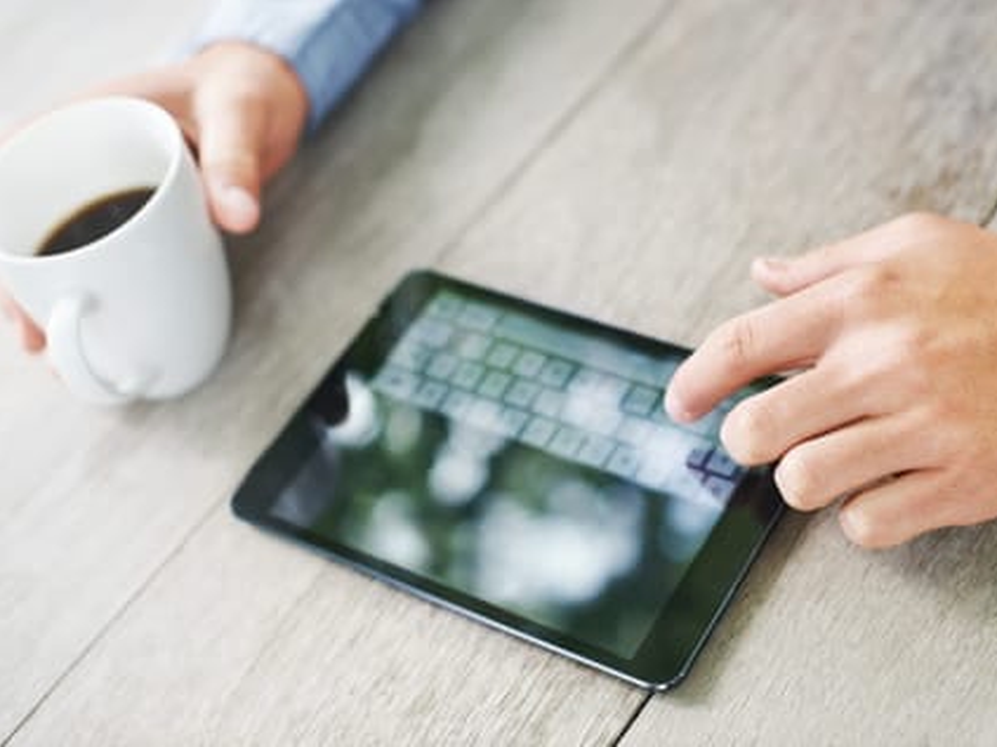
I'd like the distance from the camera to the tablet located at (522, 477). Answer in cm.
Its depth is about 74.8 cm.
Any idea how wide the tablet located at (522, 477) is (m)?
About 0.123 m across.
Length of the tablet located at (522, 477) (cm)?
I make the tablet located at (522, 477) about 18.5 cm.
